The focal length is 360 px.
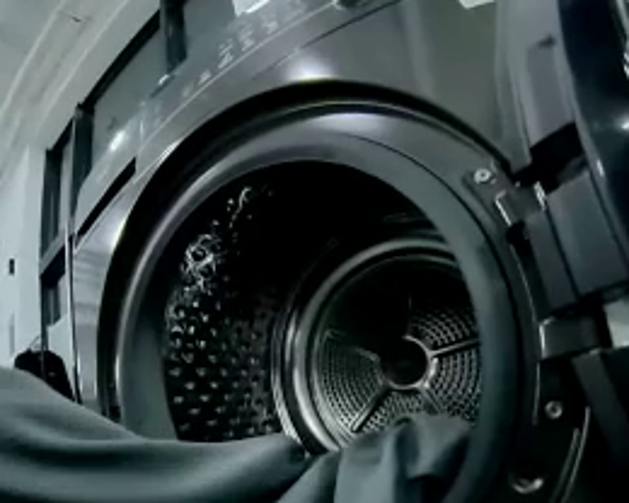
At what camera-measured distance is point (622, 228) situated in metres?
0.118

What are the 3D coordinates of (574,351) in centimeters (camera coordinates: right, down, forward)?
(11.8, 3.7, 14.2)

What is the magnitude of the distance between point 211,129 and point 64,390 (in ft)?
11.167

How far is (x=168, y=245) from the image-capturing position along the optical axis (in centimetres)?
38.8

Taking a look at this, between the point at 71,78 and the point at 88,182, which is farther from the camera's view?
the point at 71,78

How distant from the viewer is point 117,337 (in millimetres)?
399

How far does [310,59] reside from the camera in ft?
1.017

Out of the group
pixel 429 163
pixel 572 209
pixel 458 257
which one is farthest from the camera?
pixel 429 163

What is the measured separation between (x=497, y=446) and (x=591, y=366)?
0.079 meters

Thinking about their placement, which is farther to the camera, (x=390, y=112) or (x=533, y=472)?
(x=390, y=112)

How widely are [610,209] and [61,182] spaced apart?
17.501ft

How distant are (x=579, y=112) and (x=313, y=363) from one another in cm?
70.8

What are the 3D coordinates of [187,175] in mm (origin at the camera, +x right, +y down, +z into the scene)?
(-129, -84, 384)

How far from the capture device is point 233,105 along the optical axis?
1.116ft

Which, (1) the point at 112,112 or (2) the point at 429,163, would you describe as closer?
(2) the point at 429,163

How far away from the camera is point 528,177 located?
17.4 cm

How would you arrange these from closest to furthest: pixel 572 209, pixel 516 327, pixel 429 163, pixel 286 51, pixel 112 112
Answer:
1. pixel 572 209
2. pixel 516 327
3. pixel 429 163
4. pixel 286 51
5. pixel 112 112

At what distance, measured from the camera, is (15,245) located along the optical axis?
150.09 inches

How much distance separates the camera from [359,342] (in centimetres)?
73.4

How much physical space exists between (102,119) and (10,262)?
2.030 metres

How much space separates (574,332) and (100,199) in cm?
52.4

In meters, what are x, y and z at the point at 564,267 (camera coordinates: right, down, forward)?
(0.107, 0.000, 0.145)

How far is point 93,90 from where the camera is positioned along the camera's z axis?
4.216 meters
